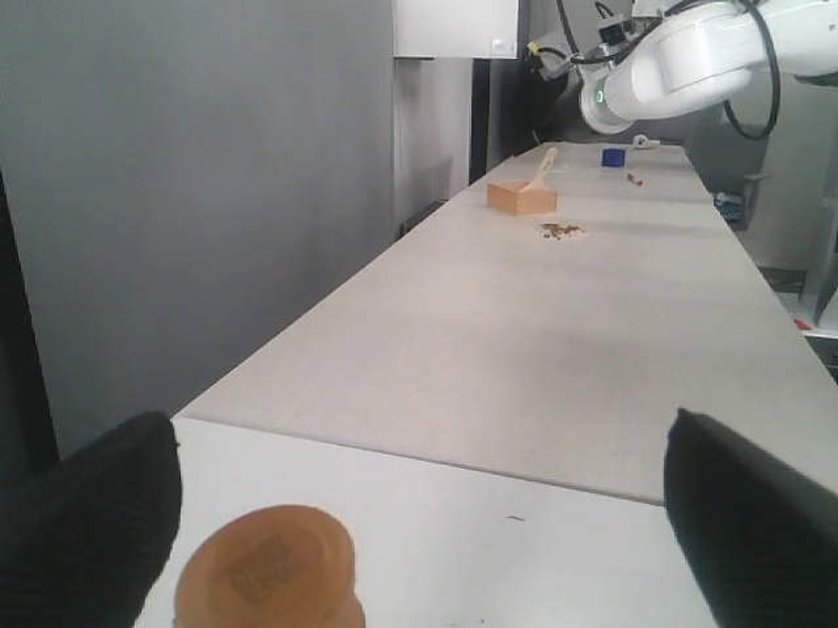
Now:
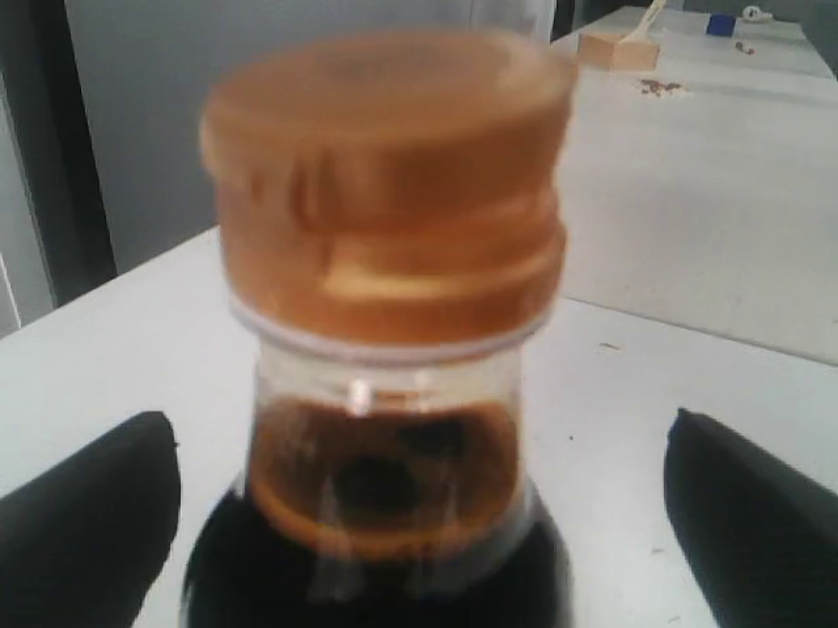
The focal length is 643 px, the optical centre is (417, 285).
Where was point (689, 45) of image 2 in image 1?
[586, 179]
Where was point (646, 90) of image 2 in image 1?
[547, 235]
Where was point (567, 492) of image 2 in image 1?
out of view
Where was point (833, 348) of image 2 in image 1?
hidden
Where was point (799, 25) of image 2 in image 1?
[683, 148]
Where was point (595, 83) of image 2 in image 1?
[502, 230]
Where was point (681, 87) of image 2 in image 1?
[578, 229]
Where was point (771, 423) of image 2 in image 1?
[648, 582]
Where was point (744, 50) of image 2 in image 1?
[634, 181]
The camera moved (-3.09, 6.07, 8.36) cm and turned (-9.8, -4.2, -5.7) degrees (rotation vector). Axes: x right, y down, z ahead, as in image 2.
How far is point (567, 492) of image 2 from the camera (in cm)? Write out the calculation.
Match in image 1: out of view, so can't triangulate
Depth by eye ≈ 33.1 cm
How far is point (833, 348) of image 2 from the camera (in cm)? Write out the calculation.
Match in image 1: hidden, so can't triangulate
Depth by eye ≈ 45.1 cm
